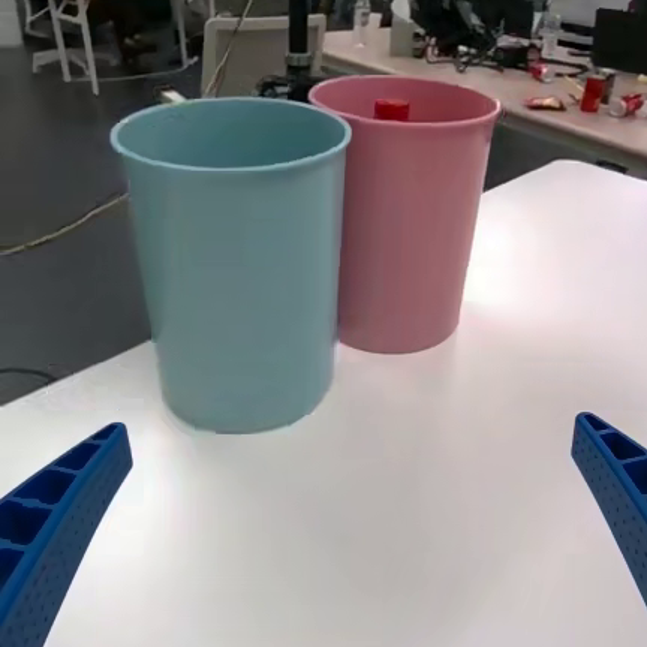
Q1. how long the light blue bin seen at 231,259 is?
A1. 27 cm

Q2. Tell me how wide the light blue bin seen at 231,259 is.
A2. 14 cm

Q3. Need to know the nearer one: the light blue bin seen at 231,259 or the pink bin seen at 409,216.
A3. the light blue bin

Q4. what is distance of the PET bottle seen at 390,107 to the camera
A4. 52 cm

